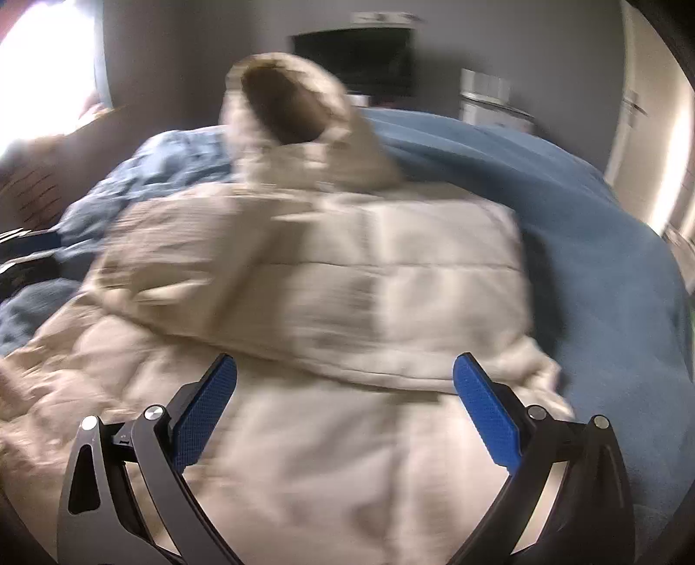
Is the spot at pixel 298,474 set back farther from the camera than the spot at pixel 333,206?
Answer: no
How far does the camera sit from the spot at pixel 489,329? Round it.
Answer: approximately 7 in
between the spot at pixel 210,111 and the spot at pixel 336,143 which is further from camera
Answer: the spot at pixel 210,111
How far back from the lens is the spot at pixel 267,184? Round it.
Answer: approximately 15 in
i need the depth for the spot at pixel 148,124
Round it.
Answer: approximately 49 in
